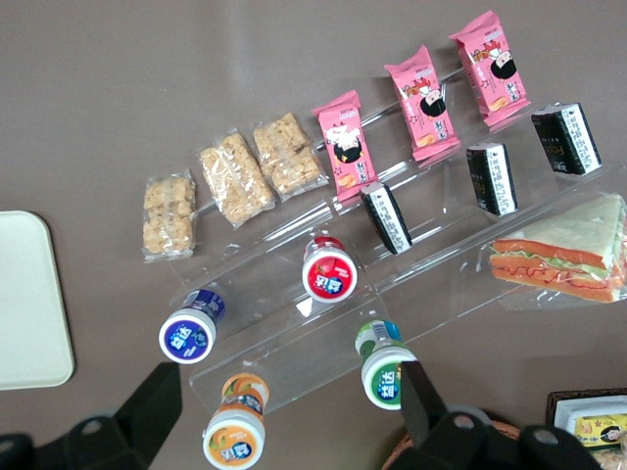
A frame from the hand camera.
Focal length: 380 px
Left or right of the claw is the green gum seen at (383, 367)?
From what I can see, right.
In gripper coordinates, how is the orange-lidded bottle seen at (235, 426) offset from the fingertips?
Move the gripper 6.5 cm to the left, 14.1 cm down and 16.5 cm forward.
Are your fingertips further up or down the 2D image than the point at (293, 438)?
In the 2D image, the fingertips appear further up.
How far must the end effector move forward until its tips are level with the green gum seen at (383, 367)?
The green gum seen at (383, 367): 16.7 cm.
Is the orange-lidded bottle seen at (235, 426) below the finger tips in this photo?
Yes.
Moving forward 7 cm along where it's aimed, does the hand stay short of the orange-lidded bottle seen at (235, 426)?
Yes.
